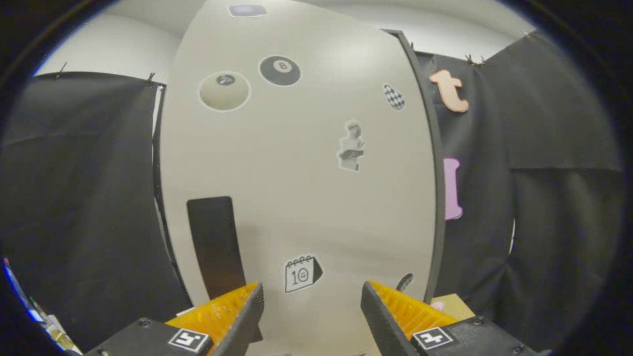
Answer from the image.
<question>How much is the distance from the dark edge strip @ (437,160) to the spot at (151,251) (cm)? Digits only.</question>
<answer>115.2</answer>
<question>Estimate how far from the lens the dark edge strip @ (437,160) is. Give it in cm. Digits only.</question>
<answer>32.1</answer>
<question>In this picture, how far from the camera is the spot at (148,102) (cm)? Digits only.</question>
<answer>84.5</answer>
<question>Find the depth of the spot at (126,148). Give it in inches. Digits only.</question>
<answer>28.6</answer>
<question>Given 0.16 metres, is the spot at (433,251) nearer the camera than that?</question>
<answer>No</answer>
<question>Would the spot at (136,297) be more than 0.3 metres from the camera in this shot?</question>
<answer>Yes</answer>
